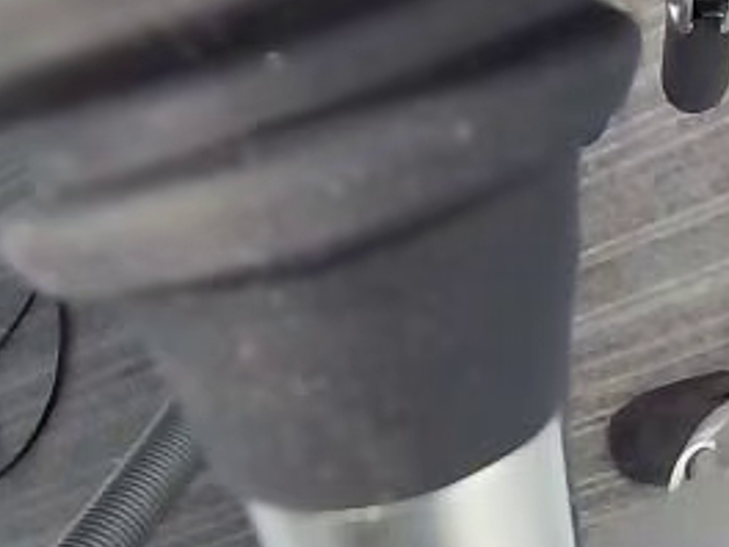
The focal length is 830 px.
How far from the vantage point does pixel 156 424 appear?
71.7cm

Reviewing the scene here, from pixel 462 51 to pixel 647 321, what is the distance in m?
0.556

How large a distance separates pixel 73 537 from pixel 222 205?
0.748 metres

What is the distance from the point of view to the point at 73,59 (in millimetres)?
39

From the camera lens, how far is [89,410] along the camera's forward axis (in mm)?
749

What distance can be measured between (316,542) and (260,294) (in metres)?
0.016

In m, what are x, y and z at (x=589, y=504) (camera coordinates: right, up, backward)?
(0.157, -0.161, -0.566)

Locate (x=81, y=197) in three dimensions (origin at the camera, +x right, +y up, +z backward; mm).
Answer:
(-13, 4, -42)

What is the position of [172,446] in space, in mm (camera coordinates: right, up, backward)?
(-156, -143, -709)

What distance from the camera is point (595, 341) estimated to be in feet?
1.886

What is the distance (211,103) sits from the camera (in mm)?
39

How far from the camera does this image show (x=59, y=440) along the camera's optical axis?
0.760 meters

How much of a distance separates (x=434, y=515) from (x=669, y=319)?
0.546 m

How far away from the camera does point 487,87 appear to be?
0.042m

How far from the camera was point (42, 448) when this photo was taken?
76.6cm

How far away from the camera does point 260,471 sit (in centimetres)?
4.7
